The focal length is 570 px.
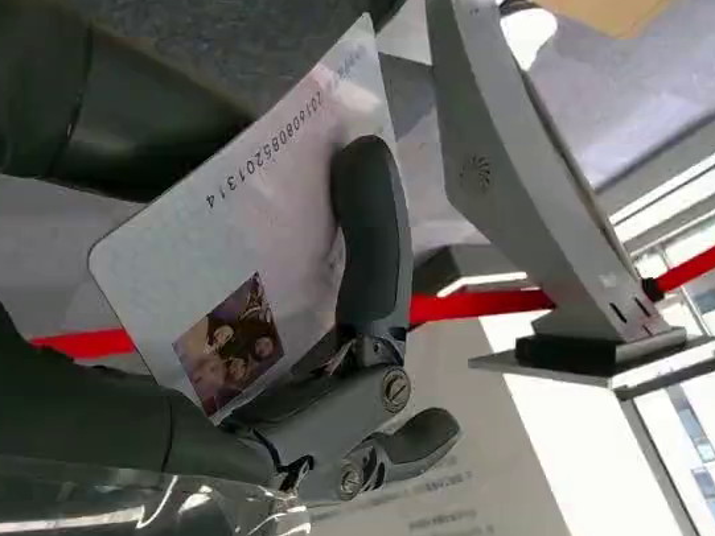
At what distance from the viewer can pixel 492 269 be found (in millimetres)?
3657

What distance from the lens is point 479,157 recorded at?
133.5cm

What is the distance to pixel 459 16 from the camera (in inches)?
56.06

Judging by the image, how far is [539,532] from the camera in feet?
8.99

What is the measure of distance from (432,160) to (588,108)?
0.75 metres

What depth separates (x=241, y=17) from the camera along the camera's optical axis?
1378 mm

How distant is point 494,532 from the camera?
9.373 ft

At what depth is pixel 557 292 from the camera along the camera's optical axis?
1184 mm

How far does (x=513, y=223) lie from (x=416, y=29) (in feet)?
2.13

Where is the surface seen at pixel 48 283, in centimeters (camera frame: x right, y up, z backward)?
(-128.2, -6.4, -234.8)

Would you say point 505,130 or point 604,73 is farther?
point 604,73

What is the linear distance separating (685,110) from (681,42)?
2.403ft

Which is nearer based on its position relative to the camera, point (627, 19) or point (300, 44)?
point (627, 19)

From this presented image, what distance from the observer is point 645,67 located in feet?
7.72

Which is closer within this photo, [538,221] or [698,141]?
[538,221]

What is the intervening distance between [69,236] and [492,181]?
5.228 ft

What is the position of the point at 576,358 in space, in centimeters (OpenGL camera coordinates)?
(41.4, -17.2, -108.1)

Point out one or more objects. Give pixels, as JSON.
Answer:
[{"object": "white card", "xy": [242, 263]}]
